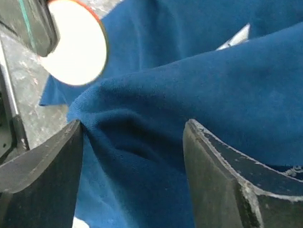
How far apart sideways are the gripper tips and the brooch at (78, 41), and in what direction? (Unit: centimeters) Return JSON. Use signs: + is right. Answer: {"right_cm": -2.6}
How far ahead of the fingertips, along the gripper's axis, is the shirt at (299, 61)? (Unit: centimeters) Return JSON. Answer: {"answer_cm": 3.9}
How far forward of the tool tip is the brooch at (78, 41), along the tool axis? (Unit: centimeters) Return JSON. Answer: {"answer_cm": 2.9}
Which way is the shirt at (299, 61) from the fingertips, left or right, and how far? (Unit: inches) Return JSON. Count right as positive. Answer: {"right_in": 3.6}
